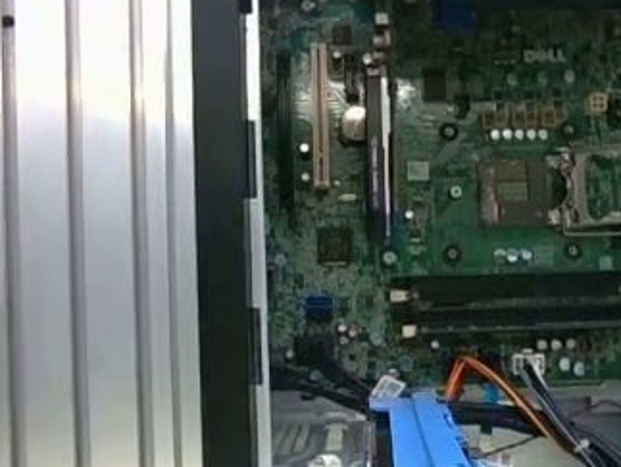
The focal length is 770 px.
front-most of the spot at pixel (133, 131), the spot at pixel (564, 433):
The spot at pixel (564, 433).
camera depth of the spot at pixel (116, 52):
0.502 m.
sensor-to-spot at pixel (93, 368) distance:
0.484 m.
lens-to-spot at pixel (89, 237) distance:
0.492 m.
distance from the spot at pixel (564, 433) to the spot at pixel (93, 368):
0.287 m.
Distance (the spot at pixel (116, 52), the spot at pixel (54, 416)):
0.231 m.
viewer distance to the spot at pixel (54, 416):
0.482 m.
